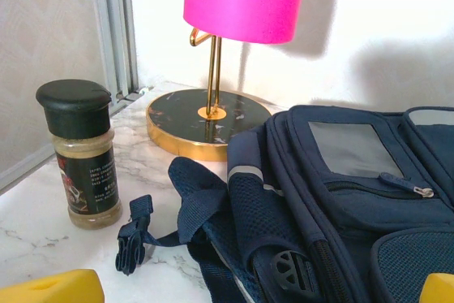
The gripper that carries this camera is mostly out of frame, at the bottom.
(1) What's the distance between the gripper's fingertips and the capped spice jar at column 79, row 154?
Solution: The fingertips are 17.0 centimetres from the capped spice jar at column 79, row 154.
